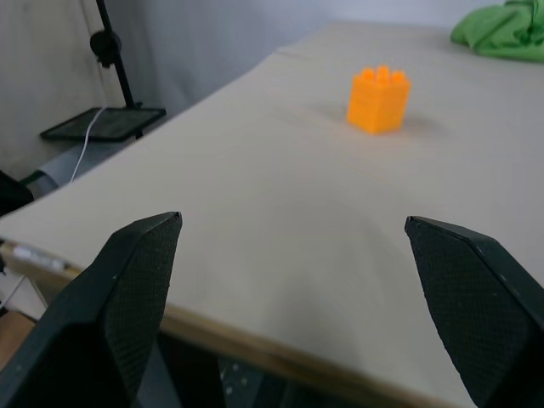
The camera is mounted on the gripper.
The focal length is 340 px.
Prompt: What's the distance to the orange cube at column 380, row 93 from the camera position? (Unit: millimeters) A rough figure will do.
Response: The depth is 249 millimeters.

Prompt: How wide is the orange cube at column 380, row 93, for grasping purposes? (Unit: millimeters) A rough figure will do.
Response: Roughly 43 millimeters.

